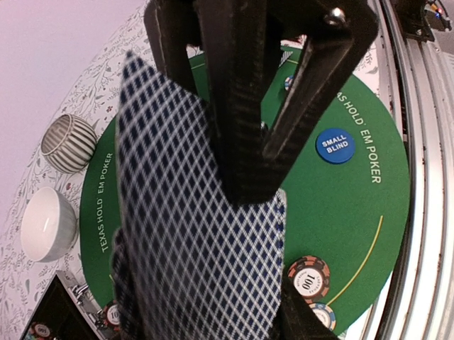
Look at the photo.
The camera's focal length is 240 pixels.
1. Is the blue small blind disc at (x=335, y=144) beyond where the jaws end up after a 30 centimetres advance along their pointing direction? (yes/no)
no
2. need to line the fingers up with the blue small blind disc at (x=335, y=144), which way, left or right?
right
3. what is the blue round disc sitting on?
it's sitting on the green poker mat.
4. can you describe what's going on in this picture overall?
a black gripper is in front of a green poker mat, with a blue and white patterned object close to the camera. there are poker chips on the mat, and a white bowl and a striped cup-like thing off to the left. a shiny metal rail runs down the right side.
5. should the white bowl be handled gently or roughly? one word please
gently
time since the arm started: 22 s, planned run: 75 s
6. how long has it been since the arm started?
22 seconds
